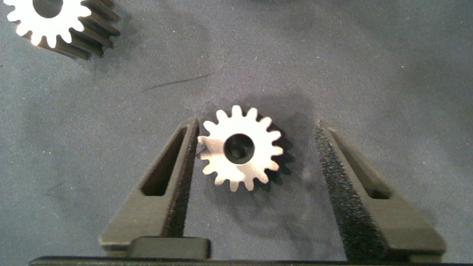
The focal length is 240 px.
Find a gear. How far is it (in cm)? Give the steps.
Position in the image: (240, 151)
Opposite edges: (237, 105), (244, 183)
Size in the image = √((244 − 237)² + (183 − 105)²) = 78 px
Actual size ≈ 3.8 cm
Distance from the camera = focal length × actual size / size in the image = 240 × 3.8 / 78 = 11.7 cm
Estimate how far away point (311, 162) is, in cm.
14.2
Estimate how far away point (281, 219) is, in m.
0.145
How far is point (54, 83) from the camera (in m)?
0.140
